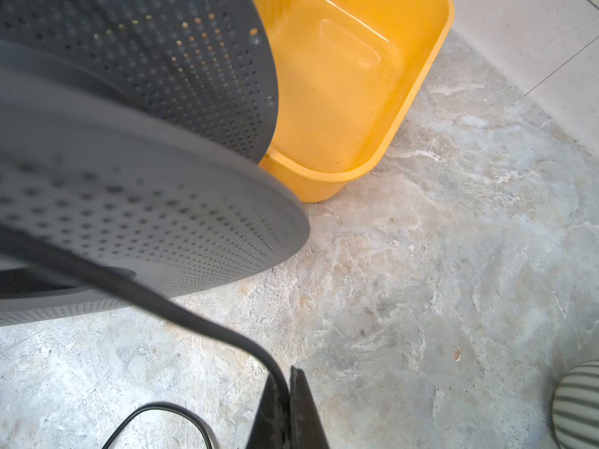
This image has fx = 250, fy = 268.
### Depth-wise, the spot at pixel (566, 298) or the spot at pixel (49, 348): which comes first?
The spot at pixel (49, 348).

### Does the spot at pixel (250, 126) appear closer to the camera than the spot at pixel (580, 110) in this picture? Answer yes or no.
Yes.

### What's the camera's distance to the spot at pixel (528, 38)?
33.3 cm.

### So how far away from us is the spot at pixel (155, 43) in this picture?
8.9 cm.

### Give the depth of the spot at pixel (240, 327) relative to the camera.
19.1 cm.

